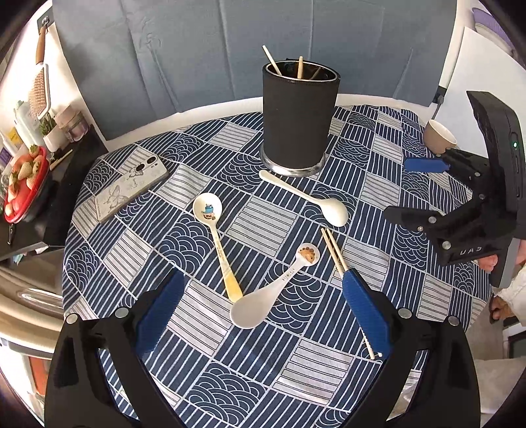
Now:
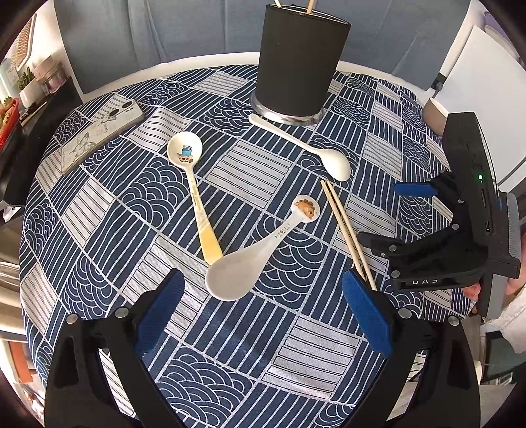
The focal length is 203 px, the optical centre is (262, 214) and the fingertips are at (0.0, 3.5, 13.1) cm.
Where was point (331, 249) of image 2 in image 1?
[328, 286]
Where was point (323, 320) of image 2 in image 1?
[322, 341]
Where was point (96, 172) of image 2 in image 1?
[132, 224]
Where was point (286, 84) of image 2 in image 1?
[288, 143]
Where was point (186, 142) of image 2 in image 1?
[208, 201]
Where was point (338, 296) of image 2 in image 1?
[334, 323]
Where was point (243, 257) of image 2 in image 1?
[258, 295]
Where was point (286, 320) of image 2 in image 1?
[292, 342]
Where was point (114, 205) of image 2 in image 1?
[153, 255]
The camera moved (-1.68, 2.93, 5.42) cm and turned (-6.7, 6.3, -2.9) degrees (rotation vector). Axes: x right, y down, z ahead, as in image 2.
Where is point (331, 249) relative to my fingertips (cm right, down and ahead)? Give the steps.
Same point in image 1: (328, 286)
Lens distortion: too large to triangulate
Depth ~ 19.3 cm
Right of the camera ~ 6.9 cm
Down from the camera ~ 3.5 cm
From the fingertips = (right, down, depth) - fingertips = (6.9, 3.5, 19.3) - (0.0, 3.5, 13.1) = (6.9, 0.0, 6.2) cm
Would the fingertips close on that exact spot? no
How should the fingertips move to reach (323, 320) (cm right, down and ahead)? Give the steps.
Same point in image 1: (322, 341)
Lens distortion: too large to triangulate
Depth ~ 16.3 cm
Right of the camera ~ 5.7 cm
Down from the camera ~ 9.8 cm
From the fingertips = (right, down, depth) - fingertips = (5.7, 9.8, 16.3) - (0.0, 3.5, 13.1) = (5.7, 6.3, 3.2) cm
Would the fingertips close on that exact spot? no
